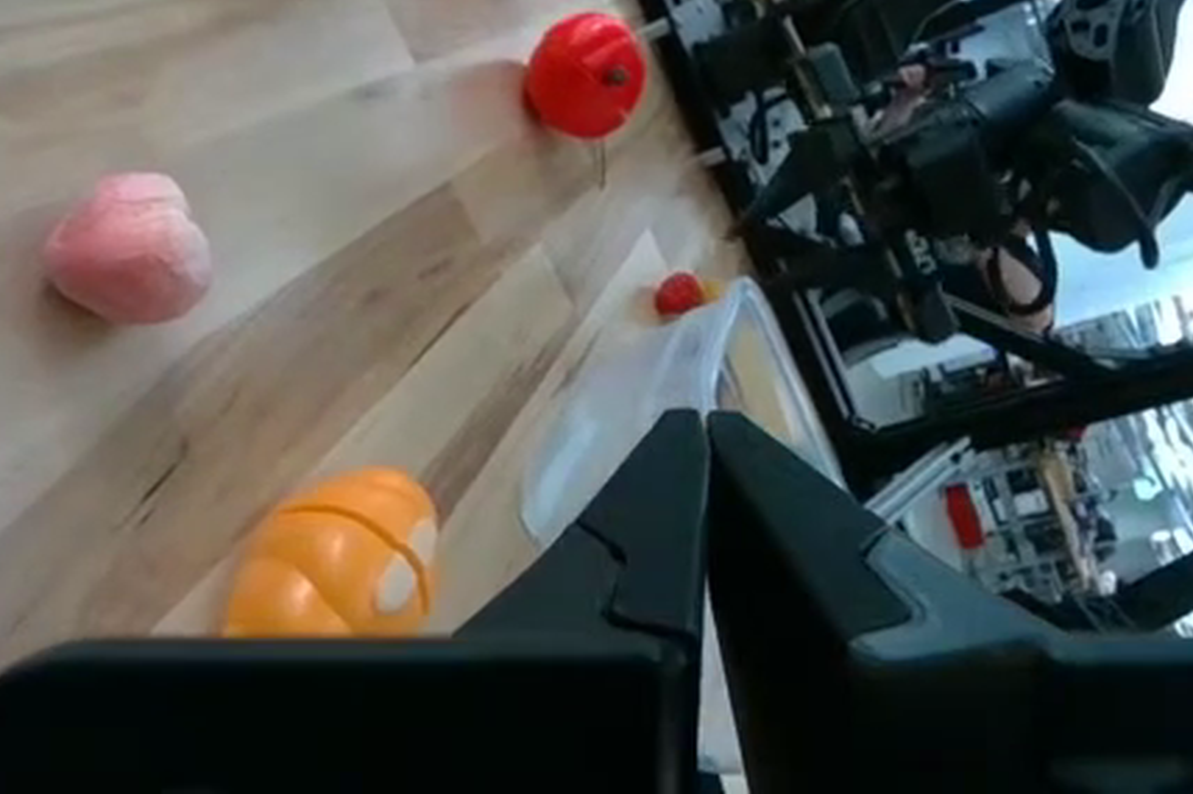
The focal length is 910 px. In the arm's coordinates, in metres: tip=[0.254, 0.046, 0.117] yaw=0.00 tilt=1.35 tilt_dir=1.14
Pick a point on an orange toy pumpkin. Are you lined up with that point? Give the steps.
Orange toy pumpkin: pixel (335, 572)
Where the gripper would land if lowered vertically: (10, 660)
Offset right in the image ~ 0.046 m
Offset up in the image ~ 0.030 m
Image right, in the arm's axes = (cos(yaw), sin(yaw)) = (cos(0.00), sin(0.00)) = (1.000, 0.000)
Image up, in the arm's axes = (-sin(yaw), cos(yaw)) = (0.000, 1.000)
Move = offset right * image right + offset up * image up = 0.046 * (1.000, 0.000) + 0.030 * (0.000, 1.000) = (0.046, 0.030) m
Target = tip + move = (0.254, 0.046) + (0.046, 0.030) = (0.300, 0.076) m
Length of the move = sqrt(0.046**2 + 0.030**2) = 0.055 m
Lined up (within 0.02 m)? 0.055 >= 0.02, so no
